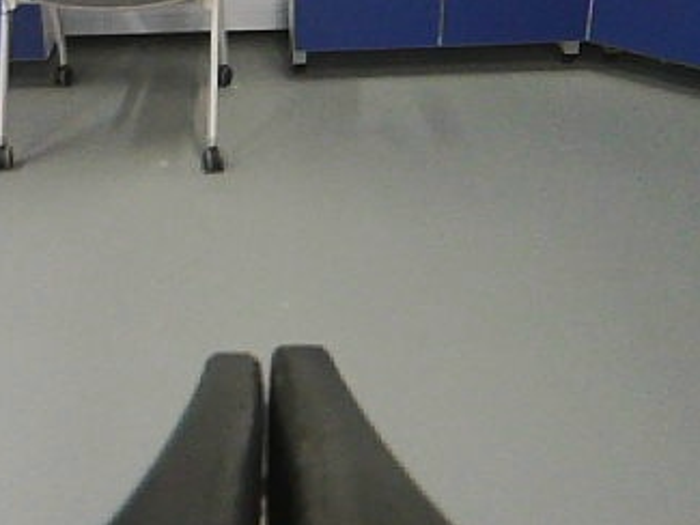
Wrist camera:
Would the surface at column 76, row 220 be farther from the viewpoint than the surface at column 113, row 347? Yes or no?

yes

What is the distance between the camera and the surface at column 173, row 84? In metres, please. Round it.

2.7 m

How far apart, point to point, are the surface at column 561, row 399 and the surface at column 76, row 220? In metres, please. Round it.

1.0 m

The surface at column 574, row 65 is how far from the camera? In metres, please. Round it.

2.8 m

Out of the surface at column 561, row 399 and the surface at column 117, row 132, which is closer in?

the surface at column 561, row 399

